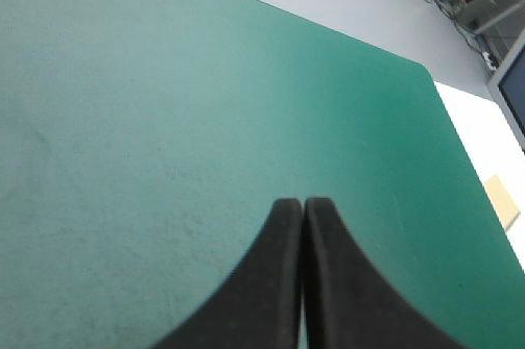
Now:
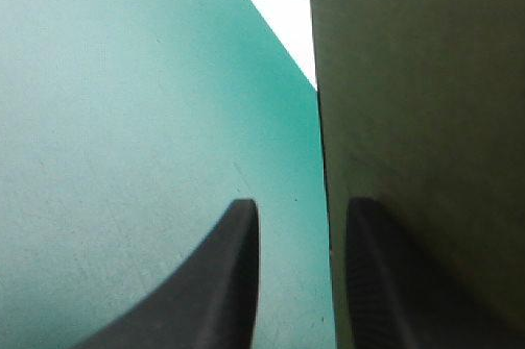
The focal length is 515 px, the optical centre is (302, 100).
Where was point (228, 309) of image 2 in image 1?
on the gripper
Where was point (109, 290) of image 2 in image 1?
hidden
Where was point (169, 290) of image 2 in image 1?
on the gripper
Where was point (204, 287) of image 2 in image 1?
on the gripper
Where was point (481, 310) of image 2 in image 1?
on the gripper
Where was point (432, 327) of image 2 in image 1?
on the gripper
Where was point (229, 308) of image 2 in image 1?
on the gripper
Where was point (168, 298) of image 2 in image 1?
on the gripper
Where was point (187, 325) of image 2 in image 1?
on the gripper
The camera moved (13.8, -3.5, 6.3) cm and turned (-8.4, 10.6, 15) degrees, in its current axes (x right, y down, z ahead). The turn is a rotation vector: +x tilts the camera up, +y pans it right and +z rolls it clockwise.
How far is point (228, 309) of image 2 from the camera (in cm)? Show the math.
Match in image 1: it moves with the camera, so can't triangulate
Depth by eye ~ 7.7 cm
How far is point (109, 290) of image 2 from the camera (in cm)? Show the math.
Match in image 1: hidden, so can't triangulate
Depth by eye ~ 45.8 cm
